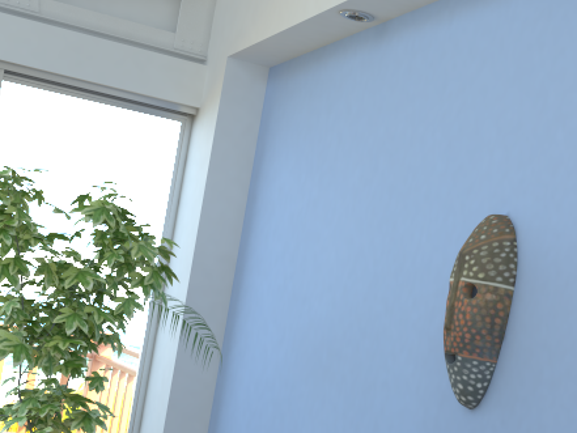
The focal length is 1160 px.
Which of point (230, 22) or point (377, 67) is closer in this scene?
point (377, 67)

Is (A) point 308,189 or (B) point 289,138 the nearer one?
(A) point 308,189

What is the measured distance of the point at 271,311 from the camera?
471 centimetres

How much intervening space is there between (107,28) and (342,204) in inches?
69.3

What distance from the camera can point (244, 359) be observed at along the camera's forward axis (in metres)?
4.92

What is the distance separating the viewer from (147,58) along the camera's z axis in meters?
5.44

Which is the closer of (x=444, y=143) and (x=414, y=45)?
(x=444, y=143)

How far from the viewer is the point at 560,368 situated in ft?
9.03

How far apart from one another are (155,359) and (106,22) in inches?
60.9

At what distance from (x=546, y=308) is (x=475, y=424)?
0.42m

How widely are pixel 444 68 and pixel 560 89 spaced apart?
0.71 m

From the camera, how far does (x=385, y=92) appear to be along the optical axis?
406 cm

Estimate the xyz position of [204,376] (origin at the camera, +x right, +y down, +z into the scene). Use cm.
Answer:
(-37, 71, 519)

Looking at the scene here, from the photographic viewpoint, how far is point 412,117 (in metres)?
3.81

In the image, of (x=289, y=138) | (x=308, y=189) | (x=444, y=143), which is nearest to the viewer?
(x=444, y=143)

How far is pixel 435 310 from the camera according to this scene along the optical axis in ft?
11.2

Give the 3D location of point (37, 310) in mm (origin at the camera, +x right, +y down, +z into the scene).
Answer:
(-681, 260, 3245)

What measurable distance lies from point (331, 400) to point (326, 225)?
27.4 inches

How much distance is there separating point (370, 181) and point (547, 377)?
4.54 feet

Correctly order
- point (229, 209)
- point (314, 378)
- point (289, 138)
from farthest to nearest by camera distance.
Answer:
point (229, 209)
point (289, 138)
point (314, 378)

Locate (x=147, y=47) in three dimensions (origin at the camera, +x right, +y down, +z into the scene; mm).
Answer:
(-647, -778, 5546)

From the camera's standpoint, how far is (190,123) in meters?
5.61

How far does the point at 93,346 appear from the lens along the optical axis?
11.2ft
